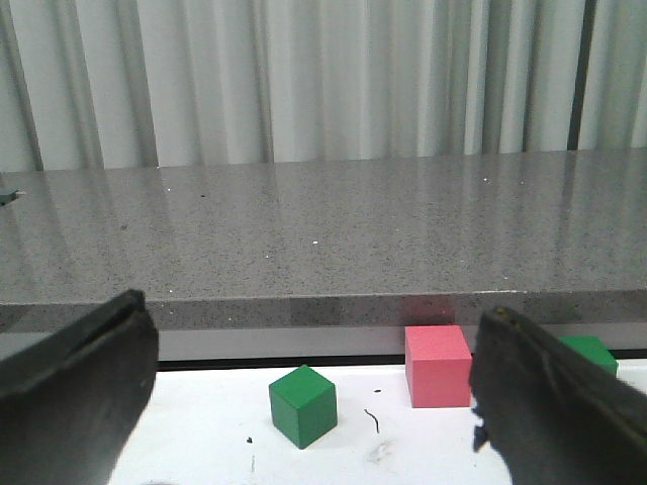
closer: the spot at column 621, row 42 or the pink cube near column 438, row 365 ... the pink cube near column 438, row 365
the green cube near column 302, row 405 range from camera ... 463 mm
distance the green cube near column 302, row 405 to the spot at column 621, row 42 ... 1048 mm
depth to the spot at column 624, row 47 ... 1069 mm
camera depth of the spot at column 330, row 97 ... 1151 mm
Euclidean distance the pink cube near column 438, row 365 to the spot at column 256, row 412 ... 196 mm
